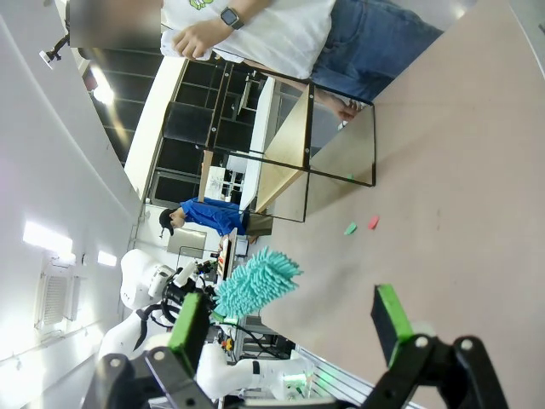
The shelf at (289, 145) sits 649 millimetres from the camera.
Pixel (68, 111) sits 2162 millimetres from the camera.
Pixel (19, 177) sits 1695 millimetres from the camera.
Pixel (250, 286) sits 644 millimetres from the camera.
Pixel (20, 90) sits 1447 millimetres from the camera.
Pixel (376, 183) sits 595 millimetres from the camera.
